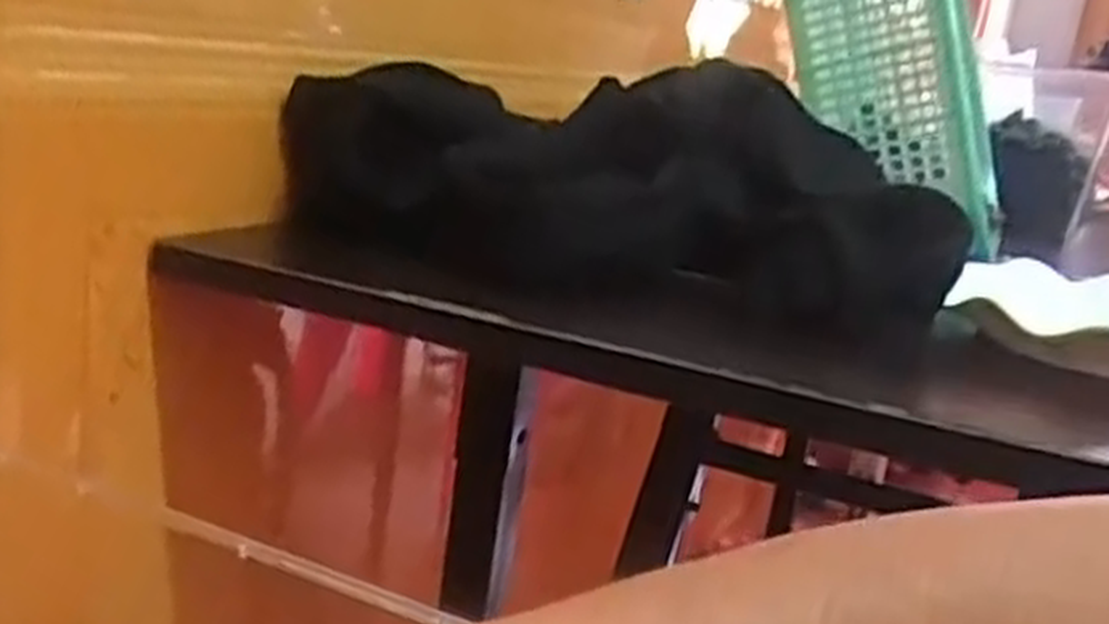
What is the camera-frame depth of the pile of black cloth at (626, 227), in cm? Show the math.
Opposite edges: (282, 110), (970, 240)
Physical span parallel to the image plane ≈ 34.7 cm
Span in the image = √((970 − 282)² + (240 − 110)²) = 700 px
Focal length ≈ 1150 px
Distance = focal length × physical span ÷ span in the image = 1150 × 34.7 ÷ 700 = 57.0 cm
